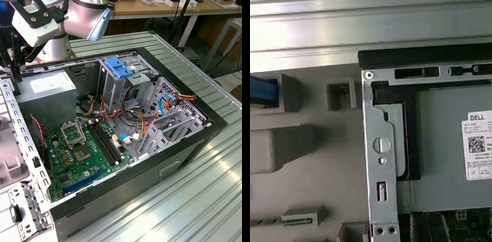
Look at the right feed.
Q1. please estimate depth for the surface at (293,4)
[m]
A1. 0.382 m

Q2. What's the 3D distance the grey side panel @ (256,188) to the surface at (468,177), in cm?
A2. 24.9 cm

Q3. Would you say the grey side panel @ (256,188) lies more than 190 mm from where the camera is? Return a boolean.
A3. true

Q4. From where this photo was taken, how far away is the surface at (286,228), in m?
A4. 0.379 m

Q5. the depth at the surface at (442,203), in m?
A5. 0.215 m

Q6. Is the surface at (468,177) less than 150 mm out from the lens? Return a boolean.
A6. false

